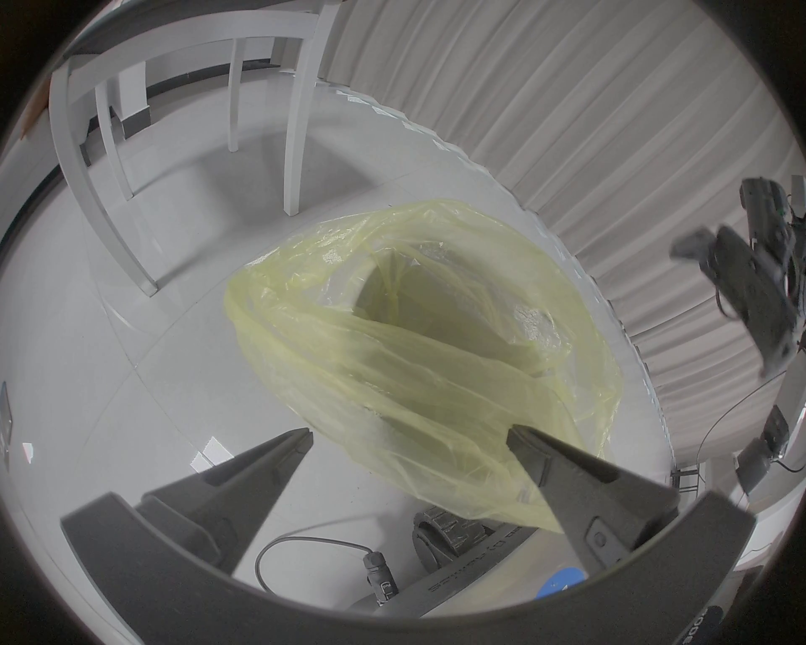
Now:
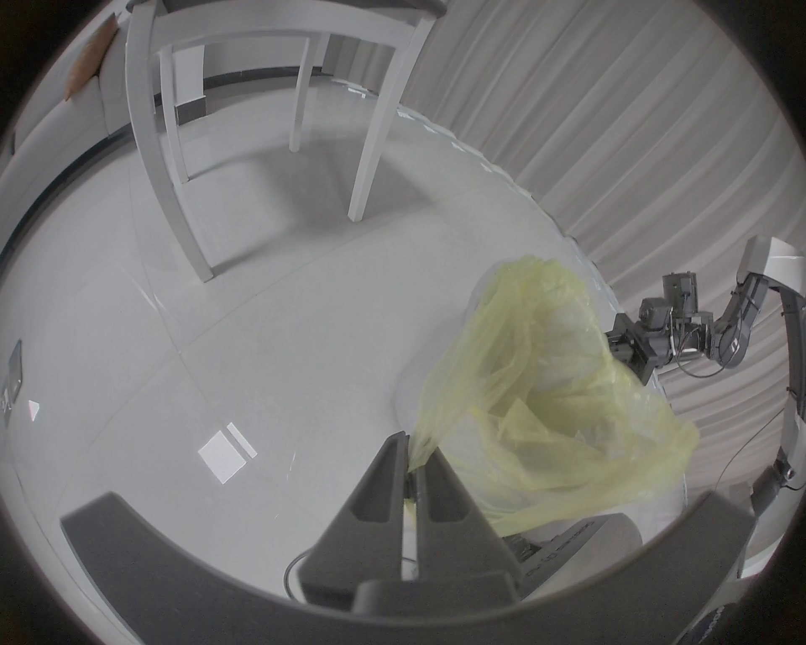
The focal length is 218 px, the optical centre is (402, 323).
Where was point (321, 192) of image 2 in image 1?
[259, 190]
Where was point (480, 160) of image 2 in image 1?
[434, 138]
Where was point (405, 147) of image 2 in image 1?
[351, 132]
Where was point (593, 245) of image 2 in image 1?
[556, 216]
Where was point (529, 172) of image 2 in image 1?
[485, 147]
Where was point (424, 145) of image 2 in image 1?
[372, 129]
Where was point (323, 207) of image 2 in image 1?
[260, 204]
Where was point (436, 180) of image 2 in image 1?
[382, 162]
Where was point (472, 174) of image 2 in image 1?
[423, 153]
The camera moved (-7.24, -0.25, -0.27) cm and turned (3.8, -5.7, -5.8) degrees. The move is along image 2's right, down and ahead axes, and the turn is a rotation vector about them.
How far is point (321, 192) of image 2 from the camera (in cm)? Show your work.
In image 1: (259, 190)
Lens distortion: too large to triangulate
Depth by eye: about 47.6 cm
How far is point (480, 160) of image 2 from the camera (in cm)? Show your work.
In image 1: (434, 138)
Lens distortion: too large to triangulate
Depth by eye: about 104.7 cm
